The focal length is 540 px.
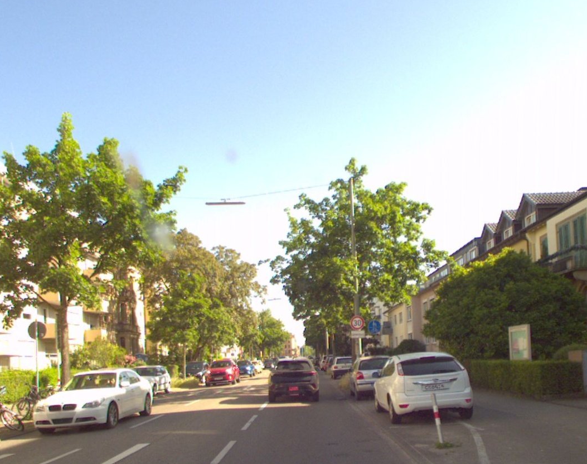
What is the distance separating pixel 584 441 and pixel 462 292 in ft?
46.0

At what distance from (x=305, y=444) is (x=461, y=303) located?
12.7m

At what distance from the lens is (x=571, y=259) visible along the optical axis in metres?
25.2

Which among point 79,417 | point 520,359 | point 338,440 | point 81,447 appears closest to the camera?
point 338,440

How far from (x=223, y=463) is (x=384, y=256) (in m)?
19.6

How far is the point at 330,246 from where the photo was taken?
90.2 feet

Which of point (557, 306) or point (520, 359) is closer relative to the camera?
point (520, 359)

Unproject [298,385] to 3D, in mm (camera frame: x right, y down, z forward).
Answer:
(195, 4980, 17362)

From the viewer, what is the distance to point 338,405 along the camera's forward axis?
631 inches

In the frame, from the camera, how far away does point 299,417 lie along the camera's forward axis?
42.5 ft

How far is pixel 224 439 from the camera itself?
973cm

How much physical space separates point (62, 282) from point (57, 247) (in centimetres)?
172

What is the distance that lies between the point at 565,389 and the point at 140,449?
1056 centimetres

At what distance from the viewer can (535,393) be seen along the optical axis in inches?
533

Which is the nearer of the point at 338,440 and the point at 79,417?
the point at 338,440

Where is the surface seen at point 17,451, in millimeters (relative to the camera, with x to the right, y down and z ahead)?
(-5322, 4130, 9978)

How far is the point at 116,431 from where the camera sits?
470 inches

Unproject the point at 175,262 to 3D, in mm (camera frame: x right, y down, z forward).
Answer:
(-11349, 3069, 53530)

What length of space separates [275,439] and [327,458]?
2.28 metres

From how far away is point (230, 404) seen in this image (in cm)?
1755

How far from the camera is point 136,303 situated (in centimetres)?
6391

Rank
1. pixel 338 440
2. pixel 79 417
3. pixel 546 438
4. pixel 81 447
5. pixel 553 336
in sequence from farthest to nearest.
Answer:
pixel 553 336, pixel 79 417, pixel 81 447, pixel 338 440, pixel 546 438

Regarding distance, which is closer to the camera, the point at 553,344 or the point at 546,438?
the point at 546,438
